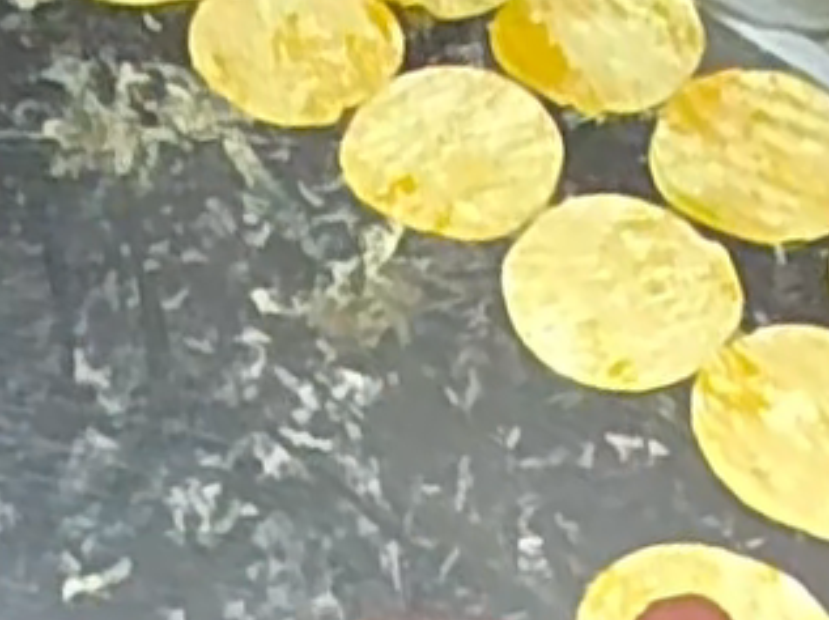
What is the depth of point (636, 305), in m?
0.614
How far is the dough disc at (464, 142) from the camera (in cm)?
65.4
